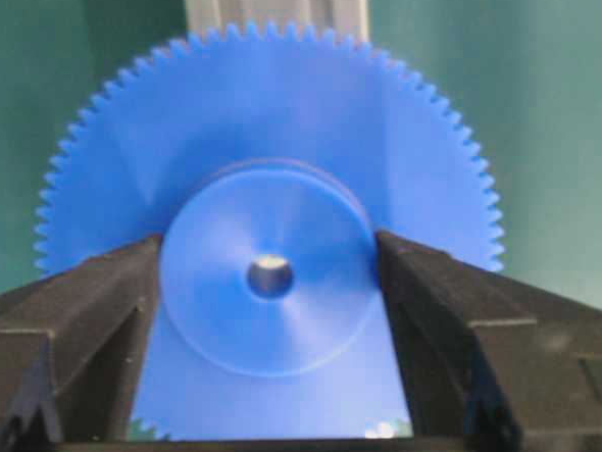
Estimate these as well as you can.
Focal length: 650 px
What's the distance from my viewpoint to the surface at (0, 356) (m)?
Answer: Close to 0.092 metres.
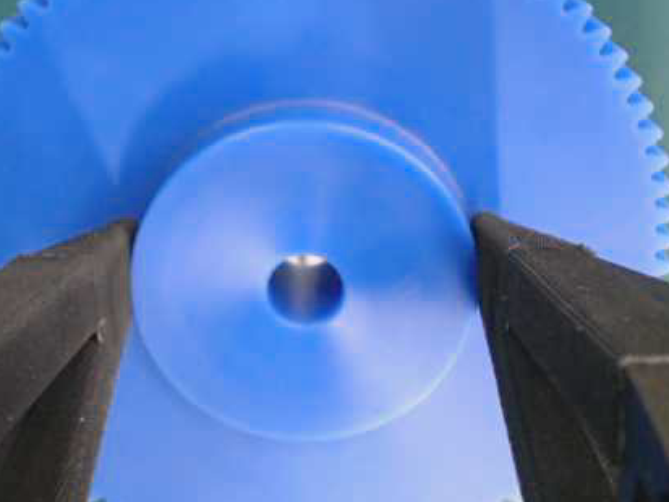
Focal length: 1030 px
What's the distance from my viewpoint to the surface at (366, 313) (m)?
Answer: Close to 0.164 metres.
